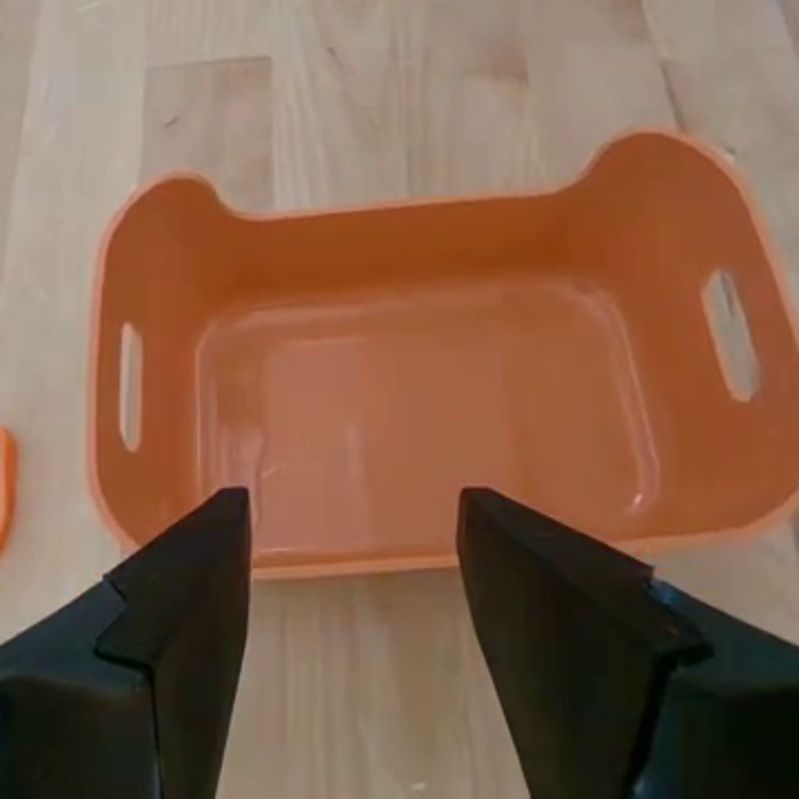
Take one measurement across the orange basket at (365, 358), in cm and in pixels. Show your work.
Real size ≈ 15.6 cm
Edges: (92, 392), (794, 326)
Apparent size = sqrt((794 - 92)^2 + (392 - 326)^2) = 705 px
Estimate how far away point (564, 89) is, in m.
0.254
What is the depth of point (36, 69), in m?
0.277
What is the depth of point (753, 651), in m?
0.060
